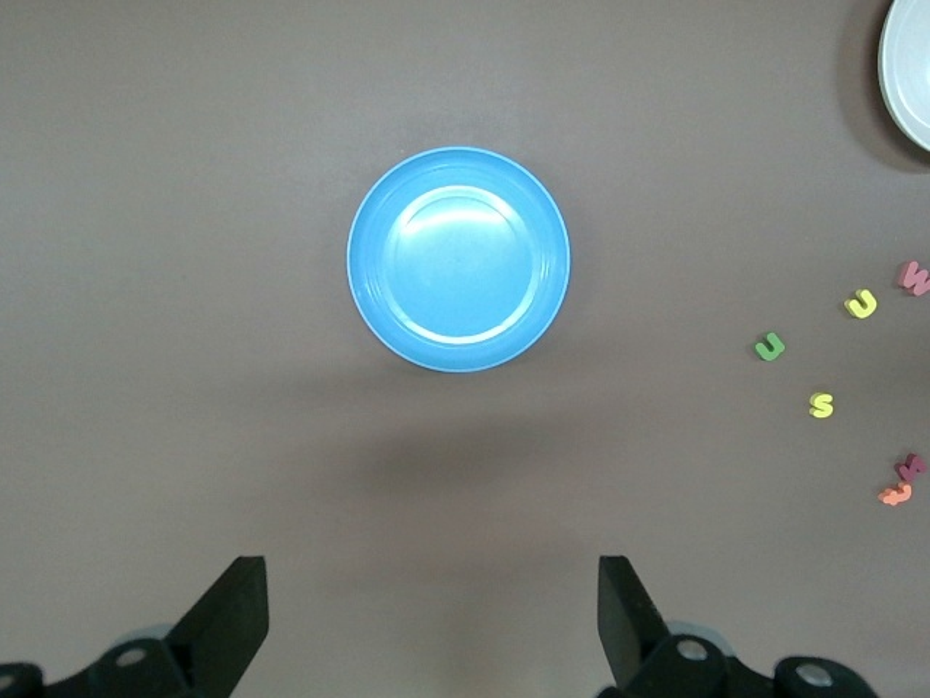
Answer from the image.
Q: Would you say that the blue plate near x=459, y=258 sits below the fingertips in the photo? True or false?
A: False
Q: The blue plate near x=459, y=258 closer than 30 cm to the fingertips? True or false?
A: False
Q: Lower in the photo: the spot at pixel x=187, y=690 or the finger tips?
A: The spot at pixel x=187, y=690
